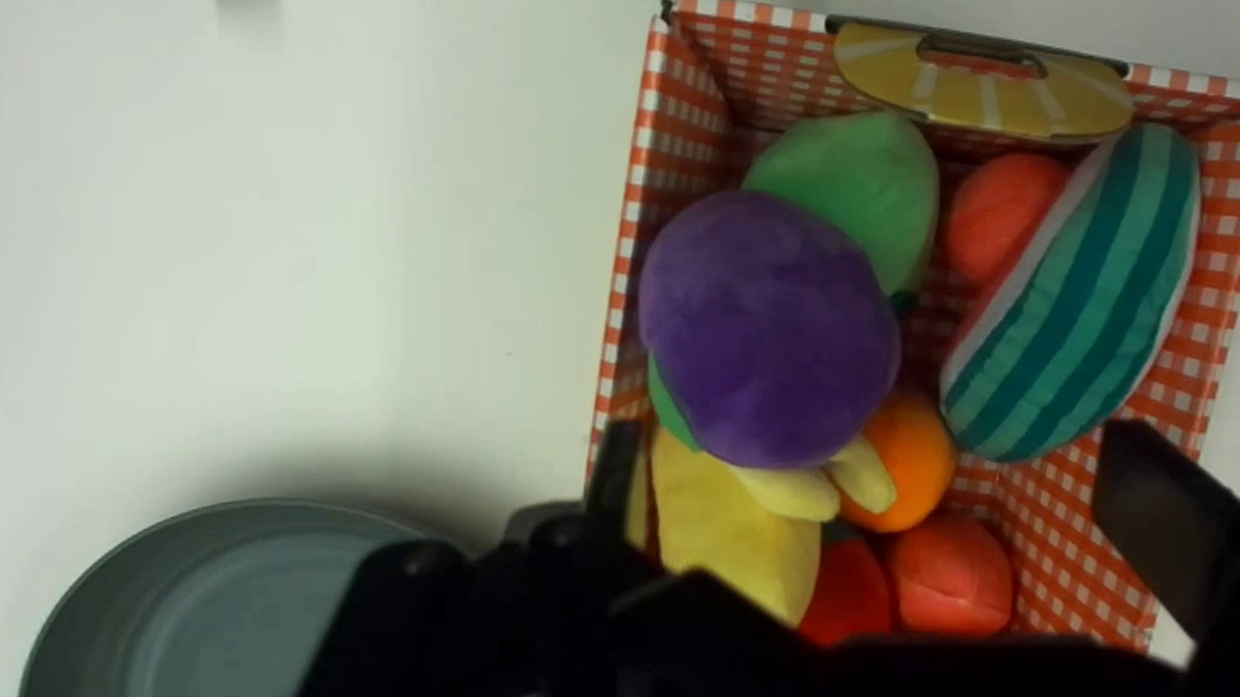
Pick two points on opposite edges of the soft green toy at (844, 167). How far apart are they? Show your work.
Real size ≈ 6.0 cm
Edge pixels: (791, 128), (934, 234)
Size in the image = √((934 - 791)² + (234 - 128)²) = 178 px
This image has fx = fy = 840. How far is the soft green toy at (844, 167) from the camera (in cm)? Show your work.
Distance = focal length · real size / size in the image = 840 · 6.0 / 178 = 28.3 cm
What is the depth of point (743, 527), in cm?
24.8
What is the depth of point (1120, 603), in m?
0.270
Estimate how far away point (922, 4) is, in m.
0.326
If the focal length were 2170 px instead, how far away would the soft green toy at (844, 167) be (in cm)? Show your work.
Distance = focal length · real size / size in the image = 2170 · 6.0 / 178 = 73.1 cm
